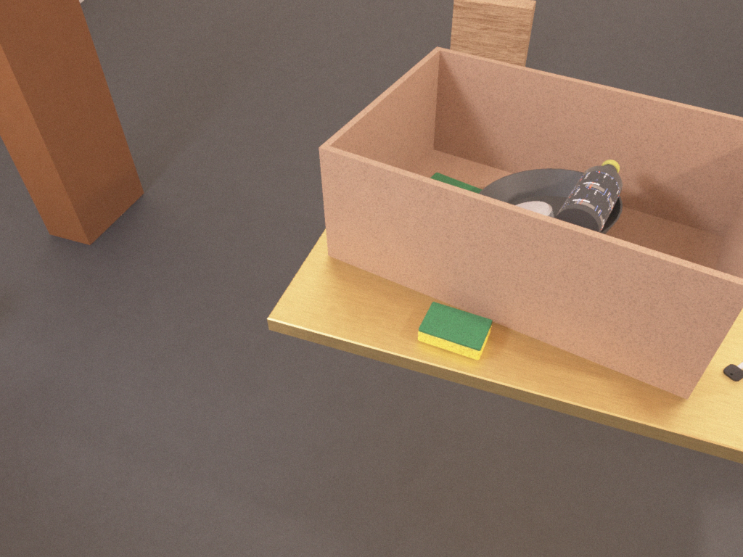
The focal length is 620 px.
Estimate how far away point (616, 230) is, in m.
1.113
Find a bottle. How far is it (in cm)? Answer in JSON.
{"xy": [593, 197], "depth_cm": 90.7}
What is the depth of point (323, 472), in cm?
147.4
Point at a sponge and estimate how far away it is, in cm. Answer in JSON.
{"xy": [455, 330], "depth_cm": 91.7}
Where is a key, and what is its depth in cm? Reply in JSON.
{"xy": [734, 372], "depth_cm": 88.5}
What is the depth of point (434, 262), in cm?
95.0
